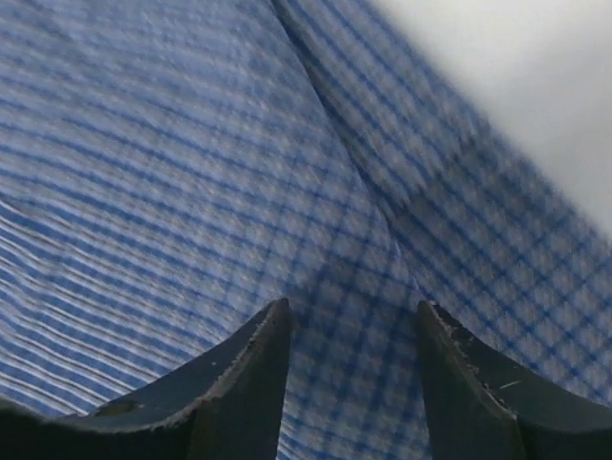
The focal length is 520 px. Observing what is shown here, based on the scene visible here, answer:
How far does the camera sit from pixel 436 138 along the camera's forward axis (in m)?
0.147

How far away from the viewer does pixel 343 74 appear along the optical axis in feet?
0.495

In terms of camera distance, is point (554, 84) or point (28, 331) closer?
point (554, 84)

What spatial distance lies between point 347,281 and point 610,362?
8.0cm

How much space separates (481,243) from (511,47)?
0.058m

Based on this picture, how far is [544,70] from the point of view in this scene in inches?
5.71

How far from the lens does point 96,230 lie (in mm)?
166

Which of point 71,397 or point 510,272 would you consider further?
point 71,397

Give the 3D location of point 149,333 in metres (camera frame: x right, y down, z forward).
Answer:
(-0.049, 0.032, 0.165)

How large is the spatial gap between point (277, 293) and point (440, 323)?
0.180 feet

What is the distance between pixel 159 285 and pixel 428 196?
86 millimetres

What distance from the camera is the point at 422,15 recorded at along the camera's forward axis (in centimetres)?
15.0

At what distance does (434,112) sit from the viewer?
0.480ft

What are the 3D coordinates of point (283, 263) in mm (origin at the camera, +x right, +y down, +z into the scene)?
(-7, 10, 155)

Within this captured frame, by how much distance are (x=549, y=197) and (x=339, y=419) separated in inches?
3.54

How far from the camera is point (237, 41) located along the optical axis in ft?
0.510

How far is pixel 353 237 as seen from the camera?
14.9cm

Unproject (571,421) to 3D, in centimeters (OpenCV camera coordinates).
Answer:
(3.3, 2.4, 6.1)

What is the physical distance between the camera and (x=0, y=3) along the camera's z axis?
17.2 cm

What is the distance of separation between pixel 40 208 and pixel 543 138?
15.7cm
